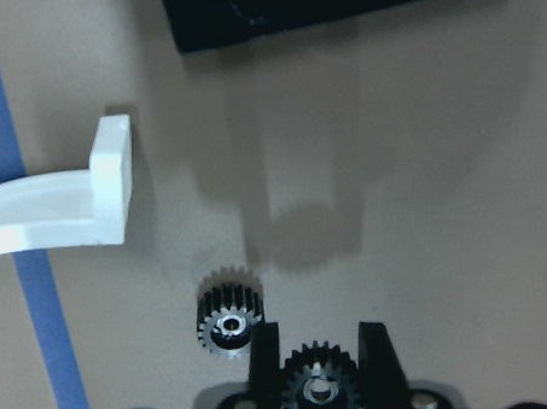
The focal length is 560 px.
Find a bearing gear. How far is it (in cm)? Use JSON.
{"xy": [230, 308], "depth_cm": 17.1}
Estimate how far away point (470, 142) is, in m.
0.17
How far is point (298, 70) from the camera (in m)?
0.15
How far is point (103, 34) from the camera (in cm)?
14.3
